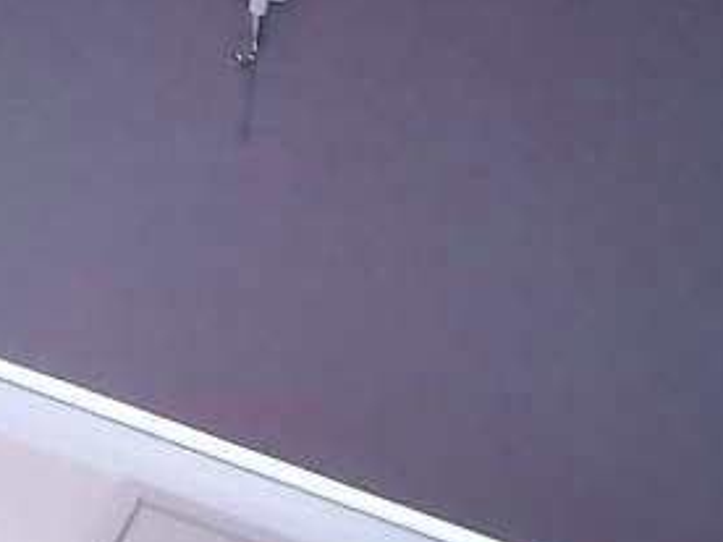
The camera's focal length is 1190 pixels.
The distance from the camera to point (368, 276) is 49.2 centimetres.
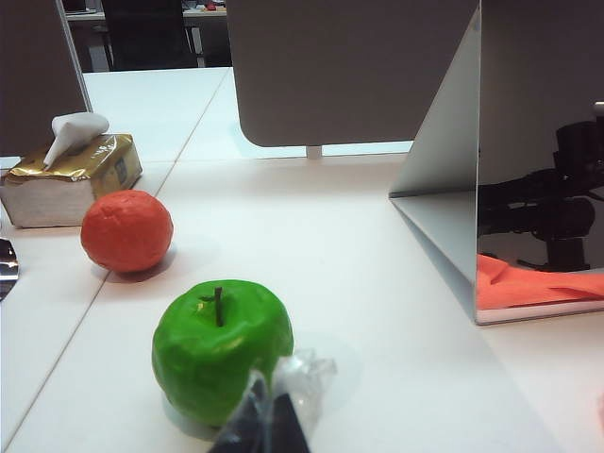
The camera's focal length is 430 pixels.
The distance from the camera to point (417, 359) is 29.2 centimetres.
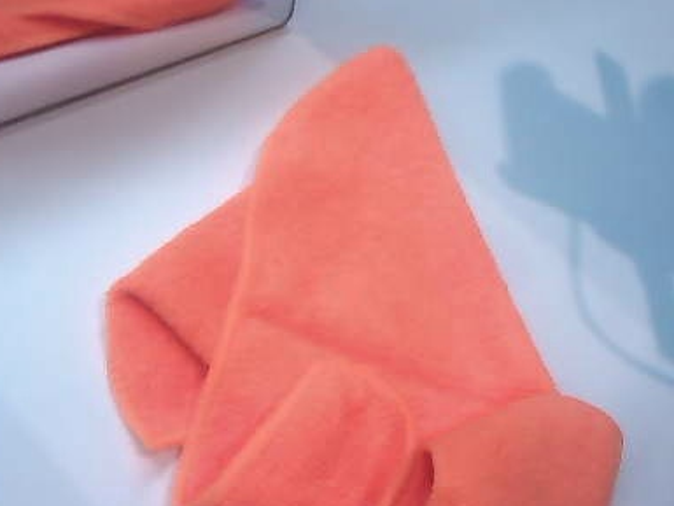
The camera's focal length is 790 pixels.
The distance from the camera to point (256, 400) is 24.3 centimetres.
